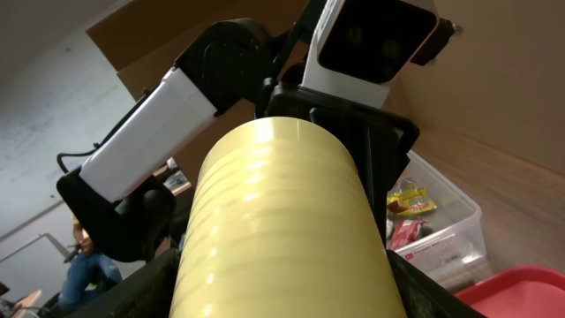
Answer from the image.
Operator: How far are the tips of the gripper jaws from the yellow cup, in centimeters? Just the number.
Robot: 3.2
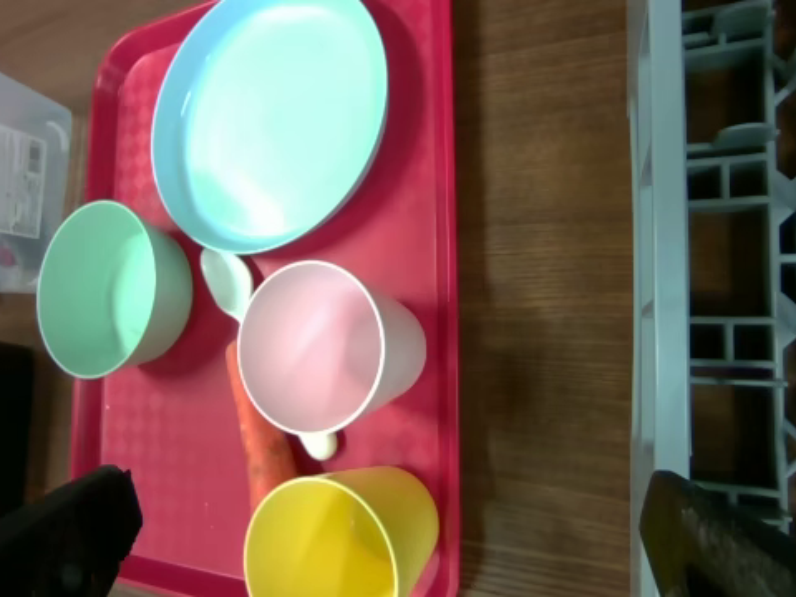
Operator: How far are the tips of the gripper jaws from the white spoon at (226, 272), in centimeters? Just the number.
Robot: 28.5
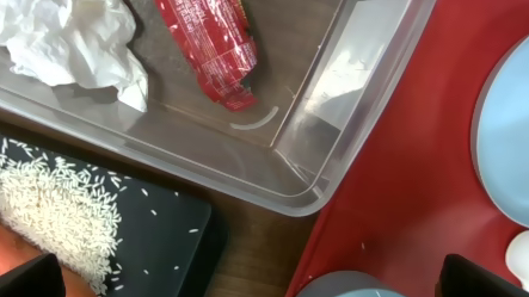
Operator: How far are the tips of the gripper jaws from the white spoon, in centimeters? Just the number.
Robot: 36.3
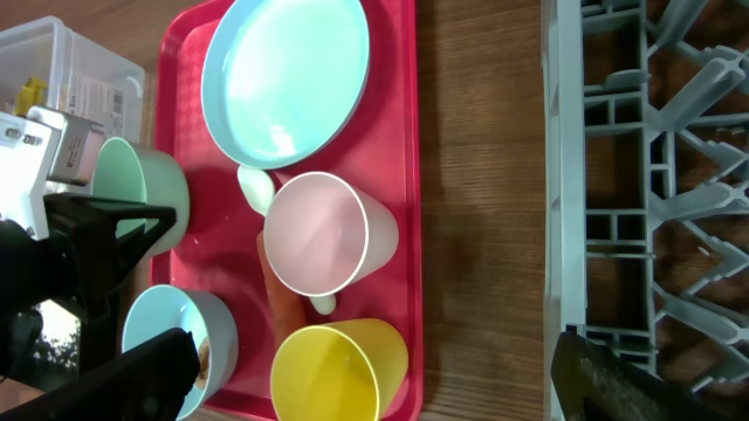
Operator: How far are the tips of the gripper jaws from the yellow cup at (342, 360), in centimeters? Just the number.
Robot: 21.8
